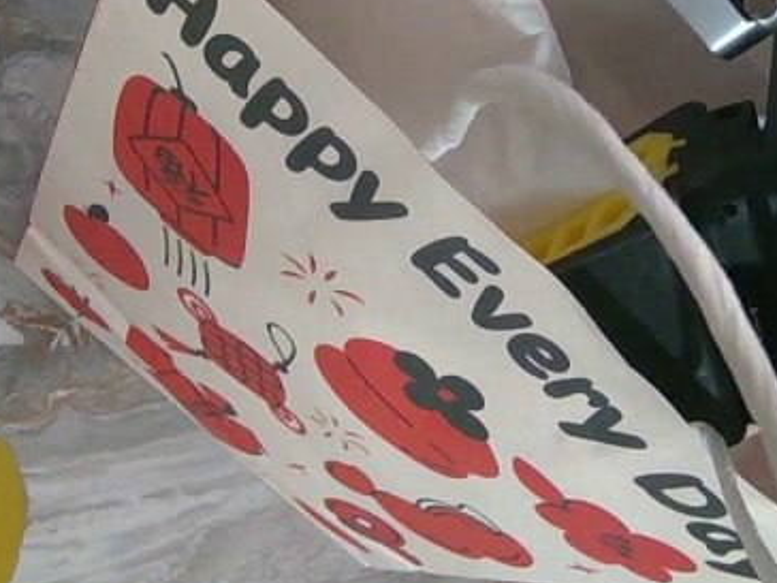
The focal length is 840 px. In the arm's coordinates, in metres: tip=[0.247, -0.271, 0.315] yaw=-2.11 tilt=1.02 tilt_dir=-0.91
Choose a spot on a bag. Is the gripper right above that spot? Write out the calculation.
Bag: pixel (257, 171)
Going straight down, the gripper lands at: (47, 565)
Error right in the picture ≈ -0.002 m
Error up in the picture ≈ 0.071 m
Picture right, in the arm's axes = (cos(yaw), sin(yaw)) = (cos(-2.11), sin(-2.11)) = (-0.513, -0.858)
Picture up, in the arm's axes = (-sin(yaw), cos(yaw)) = (0.858, -0.513)
Move = error right × picture right + error up × picture up = -0.002 × (-0.513, -0.858) + 0.071 × (0.858, -0.513) = (0.062, -0.035) m
Goal = tip + move = (0.247, -0.271) + (0.062, -0.035) = (0.309, -0.306) m
Distance to move = √(0.062² + (-0.035)²) = 0.071 m
Lined up (within 0.02 m)? 0.071 ≥ 0.02, so no
